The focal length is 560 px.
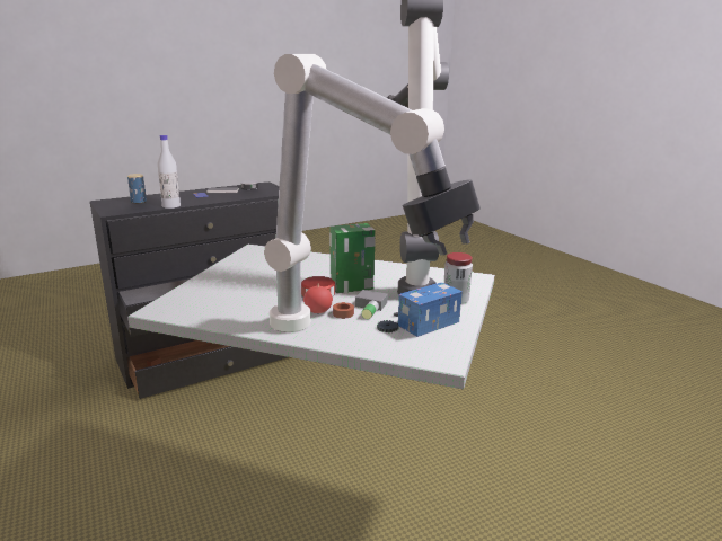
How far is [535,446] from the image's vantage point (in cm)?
220.5

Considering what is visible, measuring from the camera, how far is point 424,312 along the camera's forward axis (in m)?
1.183

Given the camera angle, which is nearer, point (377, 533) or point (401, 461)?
point (377, 533)

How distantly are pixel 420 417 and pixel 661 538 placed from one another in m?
0.948

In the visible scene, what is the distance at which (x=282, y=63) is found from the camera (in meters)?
1.004

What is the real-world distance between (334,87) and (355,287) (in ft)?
1.867

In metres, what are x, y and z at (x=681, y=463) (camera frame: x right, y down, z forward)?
(1.219, 0.735, 2.125)

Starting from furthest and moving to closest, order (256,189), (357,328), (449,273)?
(256,189)
(449,273)
(357,328)

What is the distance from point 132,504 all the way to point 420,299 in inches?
53.47

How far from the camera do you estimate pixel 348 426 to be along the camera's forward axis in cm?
230.9

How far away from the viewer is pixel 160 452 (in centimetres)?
214.3

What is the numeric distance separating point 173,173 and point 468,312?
1571 millimetres

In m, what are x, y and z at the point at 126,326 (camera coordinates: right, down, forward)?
(-0.993, 0.237, 2.373)

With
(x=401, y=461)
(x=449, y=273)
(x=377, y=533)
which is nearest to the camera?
(x=449, y=273)

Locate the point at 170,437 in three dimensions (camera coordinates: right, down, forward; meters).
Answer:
(-0.756, 0.667, 2.225)

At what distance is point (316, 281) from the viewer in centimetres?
138.7

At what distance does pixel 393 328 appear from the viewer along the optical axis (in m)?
1.212

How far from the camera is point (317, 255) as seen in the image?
1670 mm

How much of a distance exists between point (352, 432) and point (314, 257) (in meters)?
0.940

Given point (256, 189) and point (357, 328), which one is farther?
point (256, 189)

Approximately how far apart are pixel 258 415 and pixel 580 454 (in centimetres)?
130.3

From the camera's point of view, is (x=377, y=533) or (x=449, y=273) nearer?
(x=449, y=273)

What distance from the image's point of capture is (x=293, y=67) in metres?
0.995
